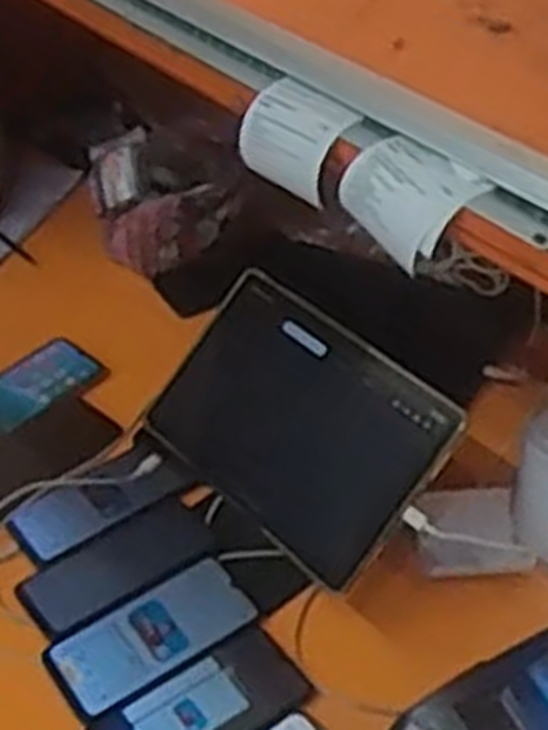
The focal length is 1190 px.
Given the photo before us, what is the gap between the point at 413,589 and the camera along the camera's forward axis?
3.215 feet

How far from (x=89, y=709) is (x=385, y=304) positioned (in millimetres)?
555

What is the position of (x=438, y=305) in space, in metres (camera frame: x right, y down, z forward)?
(0.169, -0.063, 1.248)

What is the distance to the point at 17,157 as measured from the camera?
4.491ft

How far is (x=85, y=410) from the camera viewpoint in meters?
1.18

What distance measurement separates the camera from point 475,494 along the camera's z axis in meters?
1.02

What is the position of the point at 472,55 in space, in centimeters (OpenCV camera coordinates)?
(14.1, -22.1, 84.8)

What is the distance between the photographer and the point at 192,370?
1.05 m

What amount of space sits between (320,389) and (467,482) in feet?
0.50

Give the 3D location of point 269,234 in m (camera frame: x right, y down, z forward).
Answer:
(-0.006, -0.144, 1.301)

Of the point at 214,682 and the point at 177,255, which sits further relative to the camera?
the point at 177,255

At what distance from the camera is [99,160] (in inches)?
50.53

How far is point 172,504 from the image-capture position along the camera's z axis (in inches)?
42.25

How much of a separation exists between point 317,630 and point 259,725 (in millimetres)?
94

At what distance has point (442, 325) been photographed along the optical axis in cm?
124.4

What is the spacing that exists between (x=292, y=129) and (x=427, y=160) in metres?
0.10

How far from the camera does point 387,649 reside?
0.95m

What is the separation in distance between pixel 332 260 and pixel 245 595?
44.3cm

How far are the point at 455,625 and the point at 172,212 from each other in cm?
54.1
